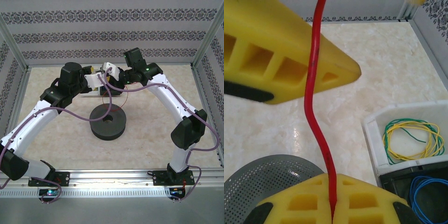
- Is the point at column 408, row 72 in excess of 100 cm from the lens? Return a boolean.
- false
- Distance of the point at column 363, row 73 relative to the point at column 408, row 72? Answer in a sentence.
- The distance is about 13.5 cm.
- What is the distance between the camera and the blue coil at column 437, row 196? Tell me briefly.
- Roughly 36.5 cm.
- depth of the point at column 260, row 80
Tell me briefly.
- 6.4 cm or so.
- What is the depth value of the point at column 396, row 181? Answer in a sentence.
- It's about 36.8 cm away.
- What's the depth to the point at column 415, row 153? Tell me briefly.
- Roughly 40.3 cm.
